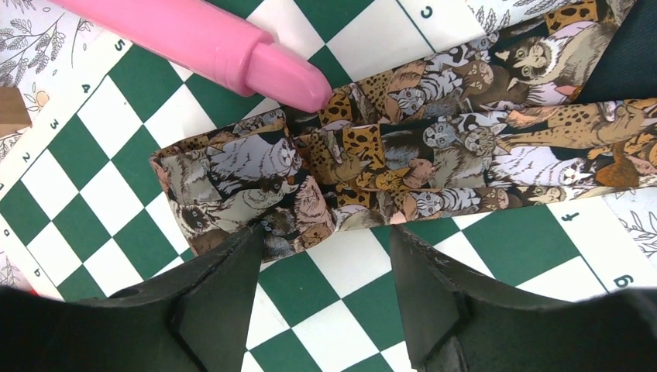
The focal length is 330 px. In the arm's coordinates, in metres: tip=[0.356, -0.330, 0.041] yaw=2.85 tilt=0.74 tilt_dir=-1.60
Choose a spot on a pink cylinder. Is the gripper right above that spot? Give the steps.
Pink cylinder: pixel (209, 39)
Where the gripper would land: (325, 231)
Offset right in the picture ≈ -0.050 m
Offset up in the picture ≈ 0.083 m
Picture right, in the arm's axes = (cos(yaw), sin(yaw)) = (cos(2.85), sin(2.85)) = (-0.958, 0.287)
Picture up, in the arm's axes = (-sin(yaw), cos(yaw)) = (-0.287, -0.958)
Move = offset right * picture right + offset up * picture up = -0.050 * (-0.958, 0.287) + 0.083 * (-0.287, -0.958) = (0.024, -0.094) m
New position = tip + move = (0.356, -0.330) + (0.024, -0.094) = (0.380, -0.424) m
Distance to move = sqrt(0.024^2 + (-0.094)^2) = 0.097 m
Lined up (within 0.02 m)? 0.097 >= 0.02, so no
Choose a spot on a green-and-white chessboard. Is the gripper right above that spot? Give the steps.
Green-and-white chessboard: pixel (342, 303)
Where the gripper would land: (325, 231)
Offset right in the picture ≈ 0.002 m
Offset up in the picture ≈ -0.049 m
Picture right, in the arm's axes = (cos(yaw), sin(yaw)) = (cos(2.85), sin(2.85)) = (-0.958, 0.287)
Picture up, in the arm's axes = (-sin(yaw), cos(yaw)) = (-0.287, -0.958)
Move = offset right * picture right + offset up * picture up = 0.002 * (-0.958, 0.287) + (-0.049) * (-0.287, -0.958) = (0.012, 0.048) m
New position = tip + move = (0.356, -0.330) + (0.012, 0.048) = (0.368, -0.282) m
Distance to move = sqrt(0.012^2 + 0.048^2) = 0.049 m
Lined up (within 0.02 m)? 0.049 >= 0.02, so no
